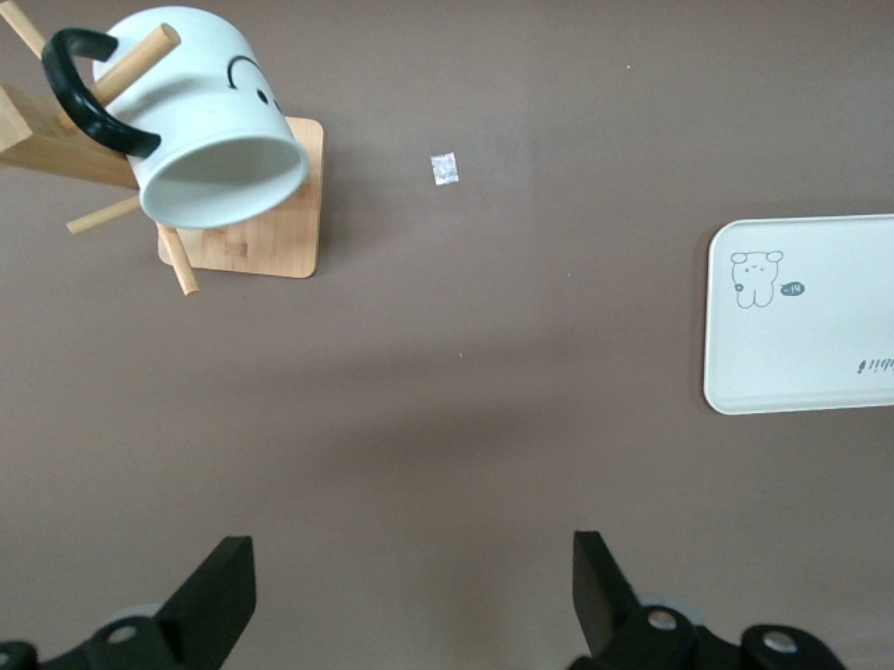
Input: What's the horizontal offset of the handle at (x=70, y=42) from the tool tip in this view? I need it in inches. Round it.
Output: For the handle at (x=70, y=42): 6 in to the left.
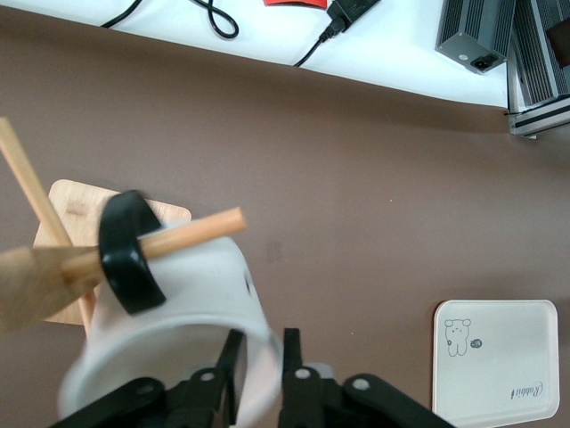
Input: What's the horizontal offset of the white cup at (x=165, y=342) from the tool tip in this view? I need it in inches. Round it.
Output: For the white cup at (x=165, y=342): 2 in to the left.
